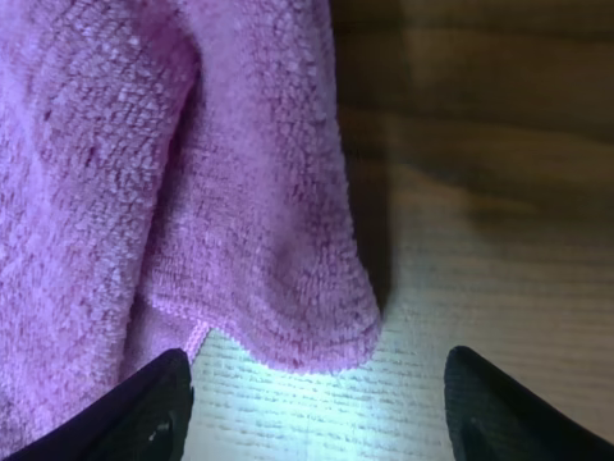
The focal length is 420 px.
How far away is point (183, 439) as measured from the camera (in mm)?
91

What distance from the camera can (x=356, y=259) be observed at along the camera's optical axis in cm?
12.2

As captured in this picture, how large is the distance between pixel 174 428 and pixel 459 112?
0.110 metres

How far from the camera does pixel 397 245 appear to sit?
13.3cm

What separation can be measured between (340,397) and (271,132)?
0.315 feet

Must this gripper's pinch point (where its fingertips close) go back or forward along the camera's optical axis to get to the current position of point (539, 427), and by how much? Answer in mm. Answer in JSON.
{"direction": "back", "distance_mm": 36}

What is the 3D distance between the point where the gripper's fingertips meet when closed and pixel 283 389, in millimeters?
66

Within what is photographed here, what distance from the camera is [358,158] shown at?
0.429 ft

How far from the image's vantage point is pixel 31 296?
0.150 meters

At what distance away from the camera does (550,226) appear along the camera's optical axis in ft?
0.393

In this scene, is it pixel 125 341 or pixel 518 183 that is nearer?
pixel 518 183

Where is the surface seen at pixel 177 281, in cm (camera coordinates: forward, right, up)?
(14.3, -4.4, -1.7)

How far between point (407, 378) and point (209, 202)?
0.089 m

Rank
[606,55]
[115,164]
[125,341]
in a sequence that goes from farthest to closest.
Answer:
[125,341] → [115,164] → [606,55]

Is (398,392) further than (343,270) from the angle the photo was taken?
Yes

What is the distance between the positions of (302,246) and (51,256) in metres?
0.089

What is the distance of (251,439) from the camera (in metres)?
0.164

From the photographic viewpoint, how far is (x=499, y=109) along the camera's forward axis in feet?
0.385

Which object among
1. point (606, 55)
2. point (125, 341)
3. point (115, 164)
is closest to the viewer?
point (606, 55)

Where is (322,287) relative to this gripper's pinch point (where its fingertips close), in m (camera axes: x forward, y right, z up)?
(0.025, 0.004, 0.018)

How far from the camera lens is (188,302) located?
0.469 feet

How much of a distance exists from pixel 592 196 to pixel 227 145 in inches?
4.22

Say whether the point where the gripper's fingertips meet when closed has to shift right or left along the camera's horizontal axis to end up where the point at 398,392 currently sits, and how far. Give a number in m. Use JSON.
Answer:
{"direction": "right", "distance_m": 0.031}

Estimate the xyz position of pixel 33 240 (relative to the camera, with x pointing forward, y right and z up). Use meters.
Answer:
(0.145, -0.096, -0.003)

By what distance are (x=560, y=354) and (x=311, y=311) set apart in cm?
7.8

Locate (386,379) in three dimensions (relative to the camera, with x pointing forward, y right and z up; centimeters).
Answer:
(14.3, 2.8, -5.2)

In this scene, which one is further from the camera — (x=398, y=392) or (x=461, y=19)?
(x=398, y=392)
